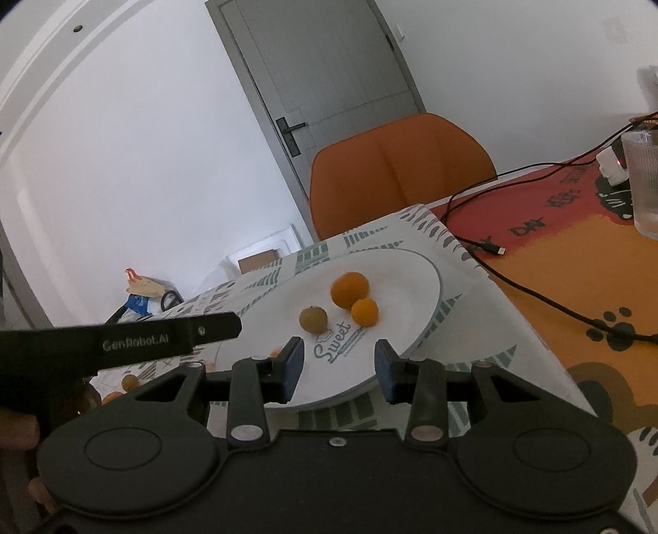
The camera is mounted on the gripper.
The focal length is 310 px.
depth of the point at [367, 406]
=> 0.6 feet
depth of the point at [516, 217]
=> 1.2 feet
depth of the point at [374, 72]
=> 4.7 feet
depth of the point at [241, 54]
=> 4.5 feet
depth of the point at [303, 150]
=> 5.3 feet
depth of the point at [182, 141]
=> 5.1 feet
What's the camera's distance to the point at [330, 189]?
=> 2.4 feet
